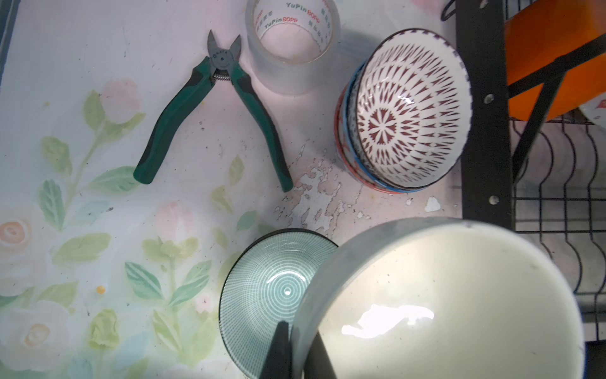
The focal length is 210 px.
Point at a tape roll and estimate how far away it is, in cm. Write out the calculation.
Pixel: (289, 76)
Endpoints: (249, 47), (335, 47)
Size in the image = 335 - 249 = 86 px
True size: about 8.5 cm
Distance from the camera = focal length * true size / size in the image = 210 * 8.5 / 86 = 20.8 cm
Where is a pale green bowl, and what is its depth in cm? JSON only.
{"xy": [272, 273], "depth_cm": 18.6}
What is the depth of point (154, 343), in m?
0.221
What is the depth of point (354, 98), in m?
0.159
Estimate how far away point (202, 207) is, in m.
0.233
